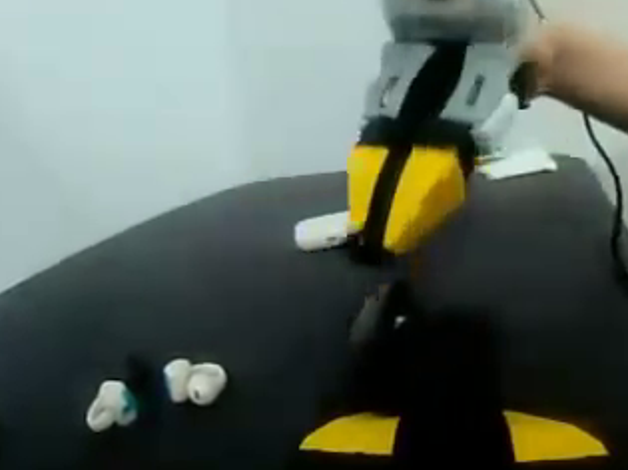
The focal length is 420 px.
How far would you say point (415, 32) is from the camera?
21.4cm

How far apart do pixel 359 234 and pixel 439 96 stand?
94mm

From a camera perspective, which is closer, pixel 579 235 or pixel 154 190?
pixel 579 235

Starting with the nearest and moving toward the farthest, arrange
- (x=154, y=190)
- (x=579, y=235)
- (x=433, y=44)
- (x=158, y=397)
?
(x=158, y=397), (x=433, y=44), (x=579, y=235), (x=154, y=190)

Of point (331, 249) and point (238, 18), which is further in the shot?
point (238, 18)

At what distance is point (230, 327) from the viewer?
0.240m

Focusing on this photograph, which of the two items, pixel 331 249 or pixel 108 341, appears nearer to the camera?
pixel 108 341

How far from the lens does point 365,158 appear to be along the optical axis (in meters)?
0.192

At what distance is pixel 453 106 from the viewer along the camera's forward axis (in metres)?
0.183

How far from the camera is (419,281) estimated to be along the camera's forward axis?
9.59 inches

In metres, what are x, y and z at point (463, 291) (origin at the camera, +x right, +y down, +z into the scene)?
(0.080, 0.032, 0.219)

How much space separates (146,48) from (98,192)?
10.36 inches

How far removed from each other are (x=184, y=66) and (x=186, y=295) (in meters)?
0.601

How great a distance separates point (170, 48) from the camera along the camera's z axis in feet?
2.376

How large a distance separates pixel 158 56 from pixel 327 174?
0.398 meters

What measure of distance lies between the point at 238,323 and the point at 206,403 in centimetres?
8.0

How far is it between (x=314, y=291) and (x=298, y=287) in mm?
16

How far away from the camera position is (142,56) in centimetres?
67.5

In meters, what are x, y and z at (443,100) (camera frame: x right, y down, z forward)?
(0.068, -0.073, 0.213)

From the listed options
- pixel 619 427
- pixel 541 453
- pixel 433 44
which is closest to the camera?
pixel 541 453

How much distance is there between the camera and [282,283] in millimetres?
290

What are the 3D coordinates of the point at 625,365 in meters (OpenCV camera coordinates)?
(0.111, 0.052, 0.120)

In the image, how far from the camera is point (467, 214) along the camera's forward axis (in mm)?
356
